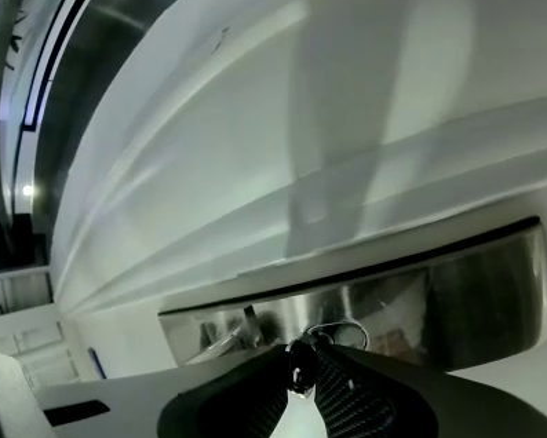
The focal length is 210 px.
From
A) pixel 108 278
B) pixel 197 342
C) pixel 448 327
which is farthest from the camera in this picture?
pixel 108 278

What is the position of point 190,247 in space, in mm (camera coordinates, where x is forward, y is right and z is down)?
(123, -51, 16)

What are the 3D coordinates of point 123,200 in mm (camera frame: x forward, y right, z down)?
(144, -114, -16)

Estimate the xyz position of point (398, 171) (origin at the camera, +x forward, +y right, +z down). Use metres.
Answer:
(0.069, 0.046, -0.019)

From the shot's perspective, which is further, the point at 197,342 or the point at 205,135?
the point at 197,342

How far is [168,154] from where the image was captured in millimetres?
114

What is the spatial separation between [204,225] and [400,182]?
98 mm

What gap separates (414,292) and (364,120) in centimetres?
8.3

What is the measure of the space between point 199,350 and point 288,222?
0.168 meters

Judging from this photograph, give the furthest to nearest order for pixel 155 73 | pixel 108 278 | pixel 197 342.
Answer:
pixel 108 278 > pixel 197 342 > pixel 155 73

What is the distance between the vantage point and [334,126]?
0.258ft

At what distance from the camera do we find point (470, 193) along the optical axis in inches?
2.27

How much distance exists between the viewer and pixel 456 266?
0.075 m

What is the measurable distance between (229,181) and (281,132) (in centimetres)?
3.4

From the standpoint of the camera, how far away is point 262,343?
0.127 m

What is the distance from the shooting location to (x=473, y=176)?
0.057m

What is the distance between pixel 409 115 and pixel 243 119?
0.229ft

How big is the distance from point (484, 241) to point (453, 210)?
0.122 ft

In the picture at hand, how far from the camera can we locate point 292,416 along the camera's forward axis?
0.429 ft

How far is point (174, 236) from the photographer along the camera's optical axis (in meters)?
0.128

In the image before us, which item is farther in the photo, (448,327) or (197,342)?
(197,342)

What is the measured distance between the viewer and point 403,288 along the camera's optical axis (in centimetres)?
8.8

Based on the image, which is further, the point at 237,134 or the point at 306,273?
the point at 306,273
